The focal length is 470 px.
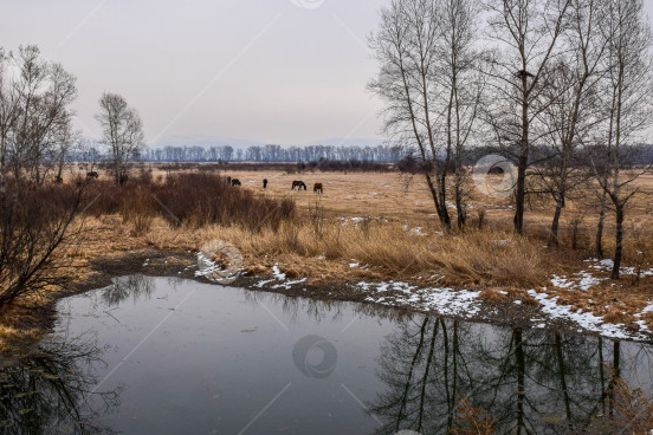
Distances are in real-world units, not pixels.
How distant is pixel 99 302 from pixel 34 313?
5.22ft

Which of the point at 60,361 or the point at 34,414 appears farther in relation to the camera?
the point at 60,361

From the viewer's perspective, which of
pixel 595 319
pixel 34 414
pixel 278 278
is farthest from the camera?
pixel 278 278

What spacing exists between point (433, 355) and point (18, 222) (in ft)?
27.2

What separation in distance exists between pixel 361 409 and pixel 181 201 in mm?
16291

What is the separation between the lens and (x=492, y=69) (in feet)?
51.9

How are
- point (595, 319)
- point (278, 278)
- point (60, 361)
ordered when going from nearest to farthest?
point (60, 361) < point (595, 319) < point (278, 278)

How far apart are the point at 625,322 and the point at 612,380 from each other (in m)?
2.65

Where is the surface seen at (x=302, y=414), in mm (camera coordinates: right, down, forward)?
(-336, 2539, 6256)

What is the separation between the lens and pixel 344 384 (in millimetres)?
7246

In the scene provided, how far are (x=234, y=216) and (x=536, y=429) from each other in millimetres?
14539

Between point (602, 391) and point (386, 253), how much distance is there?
702 centimetres

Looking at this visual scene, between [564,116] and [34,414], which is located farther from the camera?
[564,116]

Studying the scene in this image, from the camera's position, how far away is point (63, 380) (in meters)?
6.70

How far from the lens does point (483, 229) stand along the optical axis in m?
17.5

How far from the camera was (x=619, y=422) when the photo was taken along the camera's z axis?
6303 millimetres

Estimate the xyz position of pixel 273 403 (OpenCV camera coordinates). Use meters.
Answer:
(-0.73, 2.51, 6.50)

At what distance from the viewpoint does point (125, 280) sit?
12.5 metres

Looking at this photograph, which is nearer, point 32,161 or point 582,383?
point 582,383

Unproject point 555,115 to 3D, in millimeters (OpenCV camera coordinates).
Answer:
(7072, -3220, 15128)

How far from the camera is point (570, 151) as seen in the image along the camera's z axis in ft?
48.4

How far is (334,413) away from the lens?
6.35m

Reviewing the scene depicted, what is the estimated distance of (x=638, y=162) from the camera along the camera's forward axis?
13.3 meters
